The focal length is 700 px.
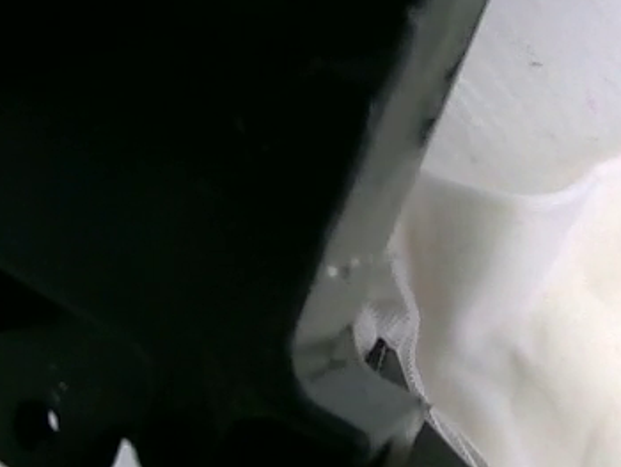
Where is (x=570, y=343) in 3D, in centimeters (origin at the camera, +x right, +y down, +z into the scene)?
(5.7, 2.4, 14.7)

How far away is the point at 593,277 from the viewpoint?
148 mm

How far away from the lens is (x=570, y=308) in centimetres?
14.7

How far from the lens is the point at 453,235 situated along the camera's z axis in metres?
0.149

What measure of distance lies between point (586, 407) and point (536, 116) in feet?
0.214

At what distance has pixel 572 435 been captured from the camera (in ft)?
0.476

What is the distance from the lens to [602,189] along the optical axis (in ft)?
0.492

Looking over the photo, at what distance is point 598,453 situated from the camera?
0.145 meters

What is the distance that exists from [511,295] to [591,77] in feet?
0.173

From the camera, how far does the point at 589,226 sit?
14.9 centimetres

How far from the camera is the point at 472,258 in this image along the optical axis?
148 mm

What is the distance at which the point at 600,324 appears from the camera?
0.147 m

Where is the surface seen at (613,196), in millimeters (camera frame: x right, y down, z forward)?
(67, -8, 150)

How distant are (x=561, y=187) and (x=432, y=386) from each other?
0.052 metres

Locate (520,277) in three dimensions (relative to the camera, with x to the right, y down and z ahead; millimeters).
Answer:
(46, 10, 148)
